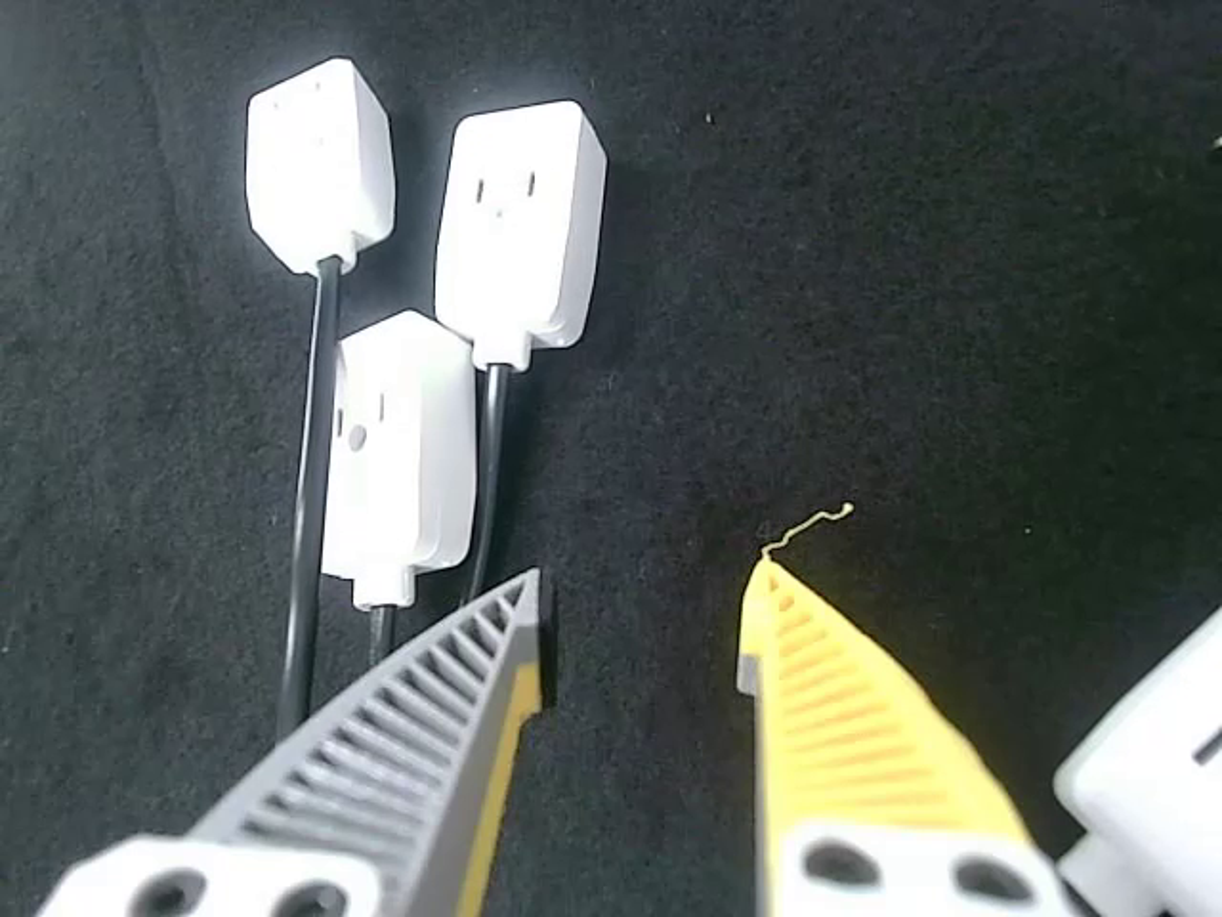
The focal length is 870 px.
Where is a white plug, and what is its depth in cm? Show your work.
Location: (527, 167)
Edges: (505, 364), (532, 108)
Apparent span = √((532 - 505)² + (364 - 108)²) = 257 px
True span ≈ 5.4 cm
Depth = focal length × true span / apparent span = 870 × 5.4 / 257 = 18.3 cm
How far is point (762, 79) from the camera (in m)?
0.188
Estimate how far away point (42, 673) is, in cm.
19.8
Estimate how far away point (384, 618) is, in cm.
16.0
